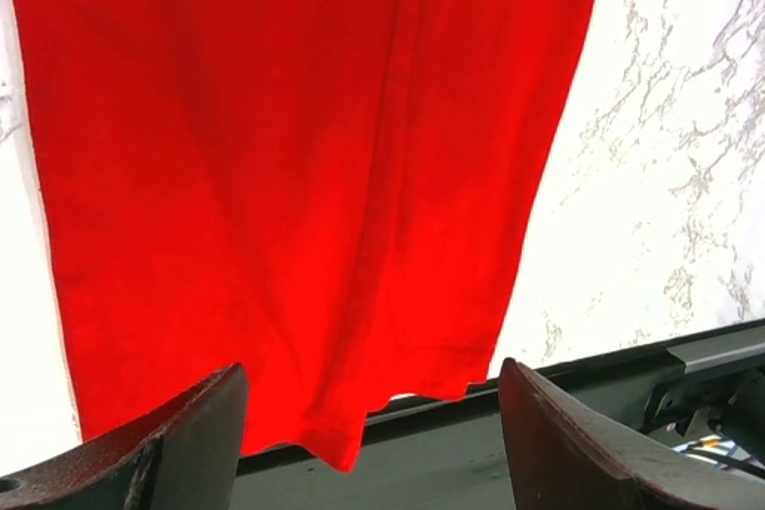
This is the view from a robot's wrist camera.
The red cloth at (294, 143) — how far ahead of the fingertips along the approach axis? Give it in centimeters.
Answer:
10.7 centimeters.
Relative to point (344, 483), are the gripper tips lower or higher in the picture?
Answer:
Higher.
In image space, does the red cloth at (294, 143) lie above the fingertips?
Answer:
Yes.
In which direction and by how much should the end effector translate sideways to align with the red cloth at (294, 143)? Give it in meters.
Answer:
0.029 meters to the left.
